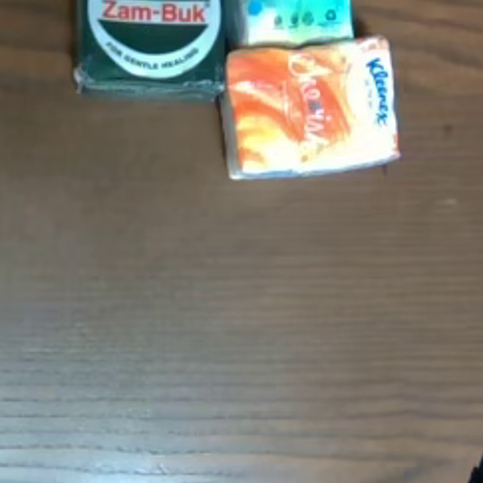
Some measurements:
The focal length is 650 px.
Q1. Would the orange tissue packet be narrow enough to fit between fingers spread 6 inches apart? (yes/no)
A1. yes

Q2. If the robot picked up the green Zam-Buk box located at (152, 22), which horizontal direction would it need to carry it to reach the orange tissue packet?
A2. right

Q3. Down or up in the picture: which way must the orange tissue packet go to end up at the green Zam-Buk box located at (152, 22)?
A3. up

